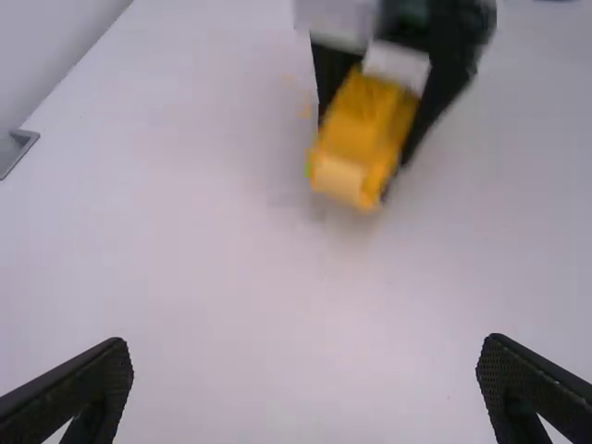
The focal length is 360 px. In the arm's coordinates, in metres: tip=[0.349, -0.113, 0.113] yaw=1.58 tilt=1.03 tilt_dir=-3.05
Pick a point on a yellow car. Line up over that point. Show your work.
Yellow car: pixel (354, 154)
Spot straight below the gripper: (338, 411)
Error right in the picture ≈ 0.021 m
Error up in the picture ≈ 0.135 m
Picture right, in the arm's axes = (cos(yaw), sin(yaw)) = (cos(1.58), sin(1.58)) = (-0.009, 1.000)
Picture up, in the arm's axes = (-sin(yaw), cos(yaw)) = (-1.000, -0.009)
Move = error right × picture right + error up × picture up = 0.021 × (-0.009, 1.000) + 0.135 × (-1.000, -0.009) = (-0.135, 0.020) m
Goal = tip + move = (0.349, -0.113) + (-0.135, 0.020) = (0.214, -0.093) m
Length of the move = √((-0.135)² + 0.020²) = 0.136 m
Lined up to begin with (within 0.02 m)? 0.136 ≥ 0.02, so no
